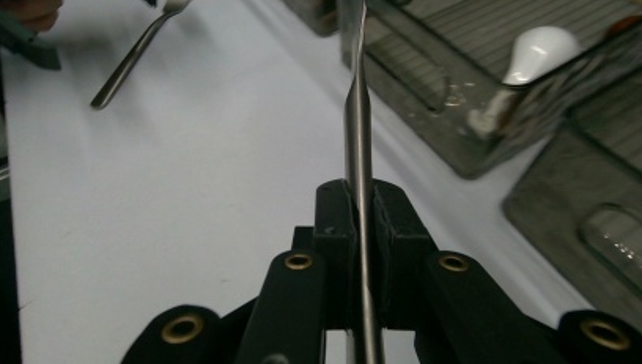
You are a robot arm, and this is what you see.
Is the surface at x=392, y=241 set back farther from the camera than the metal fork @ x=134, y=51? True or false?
false
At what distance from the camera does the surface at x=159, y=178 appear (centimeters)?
I'd say 23.5 centimeters.
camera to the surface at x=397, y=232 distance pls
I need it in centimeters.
The camera is 7.4 centimeters from the surface at x=397, y=232.
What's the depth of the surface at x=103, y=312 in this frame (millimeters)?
188 millimeters or so.
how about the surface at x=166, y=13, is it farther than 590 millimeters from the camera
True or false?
false
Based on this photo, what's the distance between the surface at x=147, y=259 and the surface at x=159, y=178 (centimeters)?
Best guess: 5.8 centimeters.
